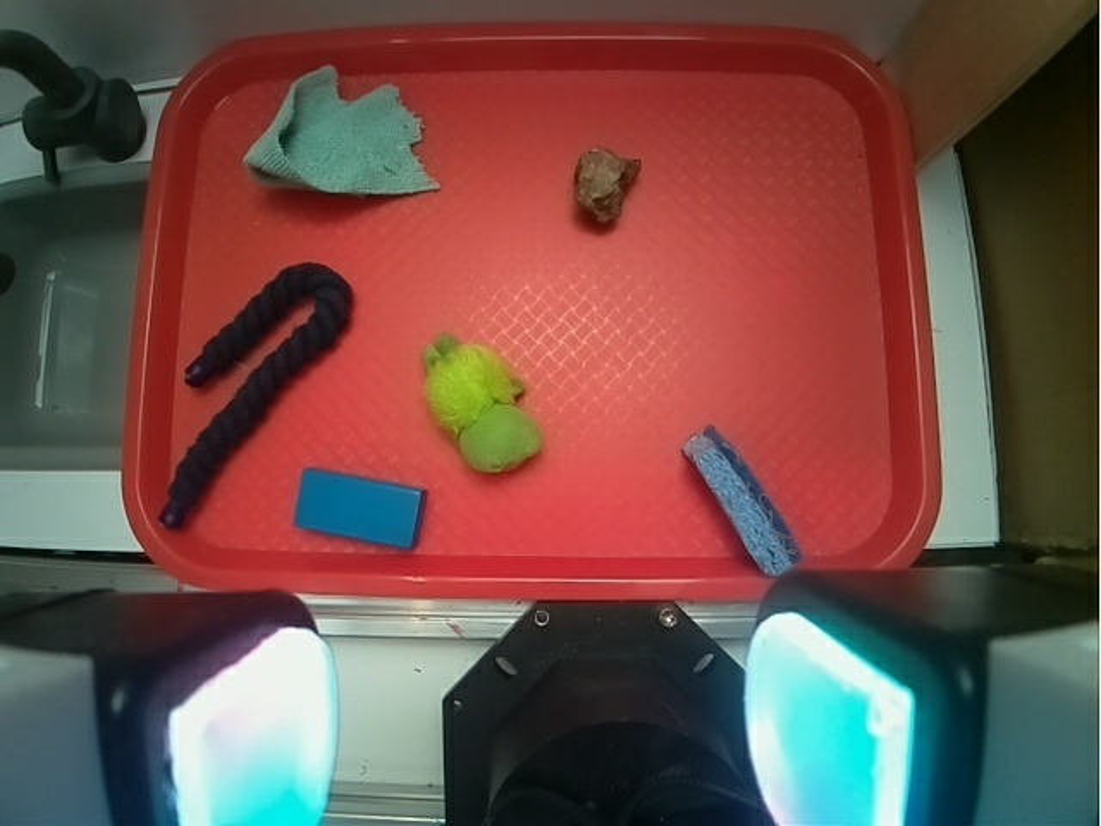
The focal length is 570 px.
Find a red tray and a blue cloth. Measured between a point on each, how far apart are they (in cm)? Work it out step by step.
Red tray: pixel (534, 558), depth ≈ 29.3 cm
Blue cloth: pixel (341, 135), depth ≈ 31.1 cm
Difference across the image ≈ 25.5 cm
Depth difference = 31.1 − 29.3 = 1.8 cm
Total distance = √(difference across the image² + depth difference²) = √(25.5² + 1.8²) = 25.6 cm
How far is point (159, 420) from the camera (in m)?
0.306
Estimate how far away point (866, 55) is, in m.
0.304
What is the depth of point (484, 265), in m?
0.310
